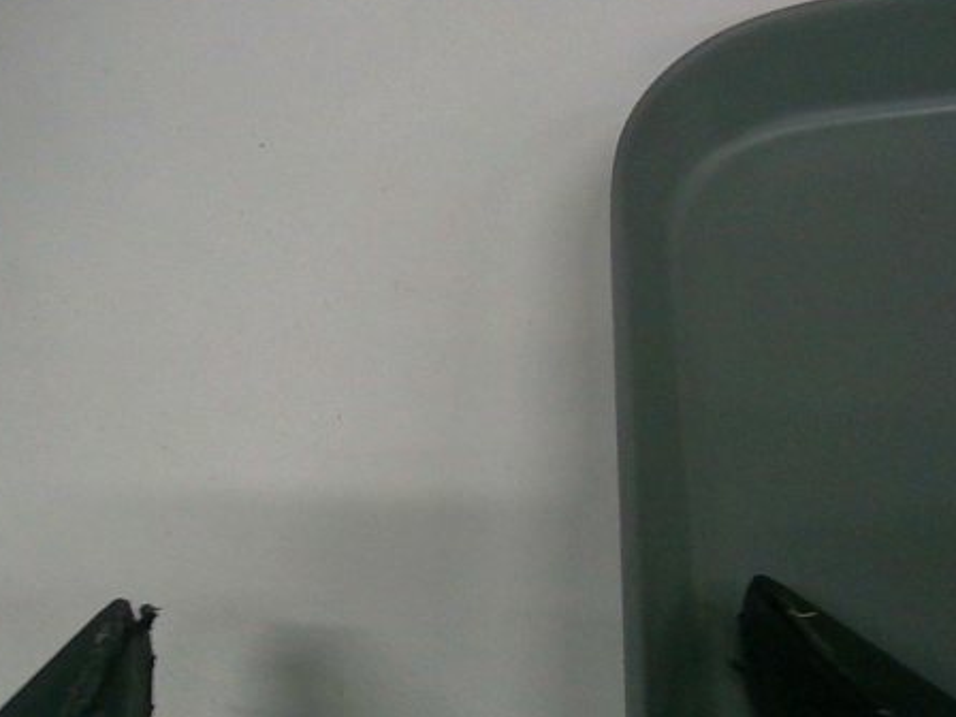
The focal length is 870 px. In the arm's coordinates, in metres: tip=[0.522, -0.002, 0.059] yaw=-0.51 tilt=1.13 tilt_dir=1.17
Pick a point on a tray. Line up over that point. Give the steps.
Tray: pixel (856, 327)
Spot straight below the gripper: (454, 661)
Offset right in the image ≈ 0.060 m
Offset up in the image ≈ 0.040 m
Image right, in the arm's axes = (cos(yaw), sin(yaw)) = (cos(-0.51), sin(-0.51)) = (0.873, -0.488)
Image up, in the arm's axes = (-sin(yaw), cos(yaw)) = (0.488, 0.873)
Move = offset right * image right + offset up * image up = 0.060 * (0.873, -0.488) + 0.040 * (0.488, 0.873) = (0.072, 0.006) m
Goal = tip + move = (0.522, -0.002) + (0.072, 0.006) = (0.594, 0.004) m
Distance to move = sqrt(0.072^2 + 0.006^2) = 0.072 m
Lined up to begin with (within 0.02 m)? 0.072 >= 0.02, so no
